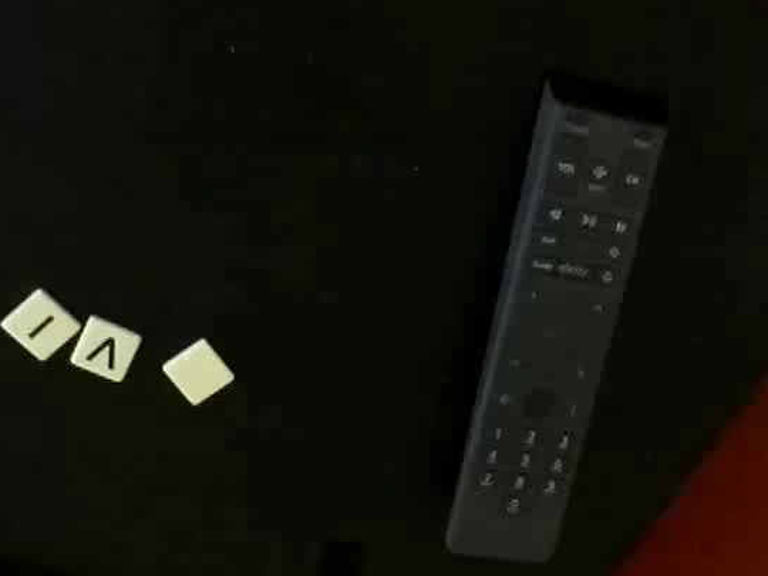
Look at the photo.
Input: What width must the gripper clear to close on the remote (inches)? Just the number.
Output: 1.8
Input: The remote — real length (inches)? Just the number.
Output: 6.9
